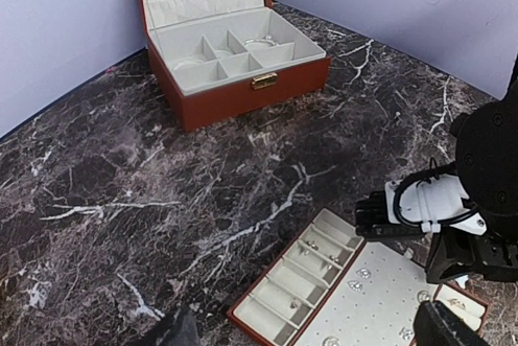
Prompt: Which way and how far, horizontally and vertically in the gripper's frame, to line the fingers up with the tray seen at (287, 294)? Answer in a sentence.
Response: Move the gripper 1.4cm left and 16.9cm down.

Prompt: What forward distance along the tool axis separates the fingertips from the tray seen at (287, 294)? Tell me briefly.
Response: 15.7cm.

